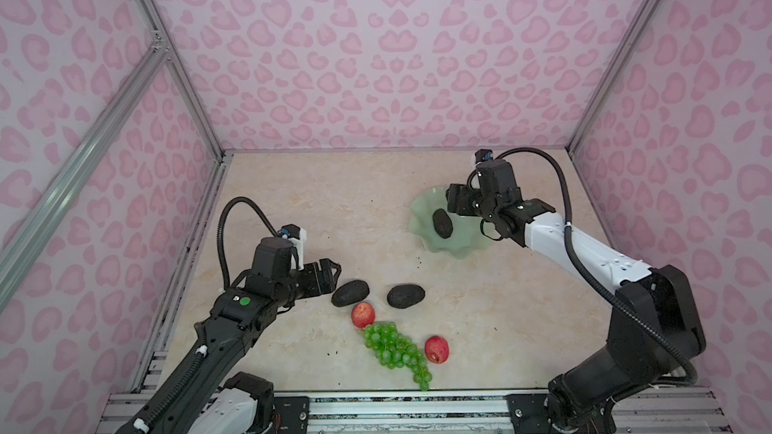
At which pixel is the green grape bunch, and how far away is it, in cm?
(394, 350), 79.4 cm
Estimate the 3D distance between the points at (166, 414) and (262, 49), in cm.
84.5
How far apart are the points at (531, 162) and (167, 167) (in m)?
1.089
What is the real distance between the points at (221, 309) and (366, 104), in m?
0.748
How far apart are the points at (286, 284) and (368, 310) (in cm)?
25.2
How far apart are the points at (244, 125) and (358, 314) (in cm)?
70.9
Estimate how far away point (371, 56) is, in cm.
101.4
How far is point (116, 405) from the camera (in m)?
0.786
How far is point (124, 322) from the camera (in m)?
0.826
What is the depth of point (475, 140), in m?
1.249
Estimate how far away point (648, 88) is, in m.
0.937
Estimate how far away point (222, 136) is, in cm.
122.0
